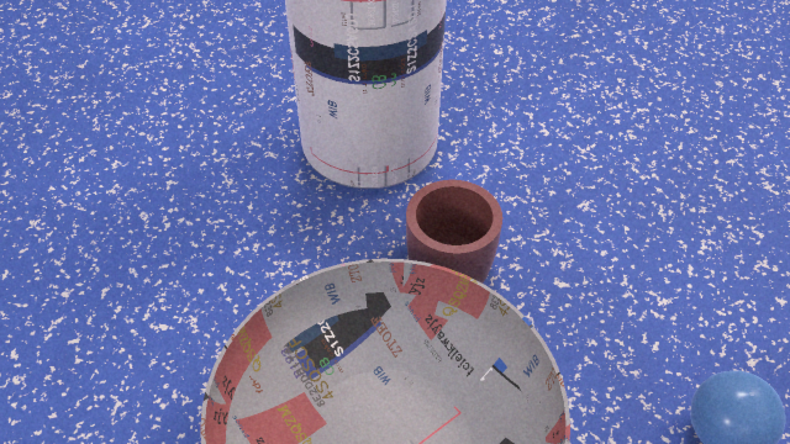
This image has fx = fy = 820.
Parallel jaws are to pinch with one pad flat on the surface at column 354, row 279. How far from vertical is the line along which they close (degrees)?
70 deg.

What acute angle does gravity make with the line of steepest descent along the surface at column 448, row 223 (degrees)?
6 deg.

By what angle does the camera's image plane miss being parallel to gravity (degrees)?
50 deg.

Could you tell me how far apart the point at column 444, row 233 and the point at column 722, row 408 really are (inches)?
5 inches.

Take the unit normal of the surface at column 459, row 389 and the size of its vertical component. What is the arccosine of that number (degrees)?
30 deg.

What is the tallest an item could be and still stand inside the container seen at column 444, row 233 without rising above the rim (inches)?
1 inch.

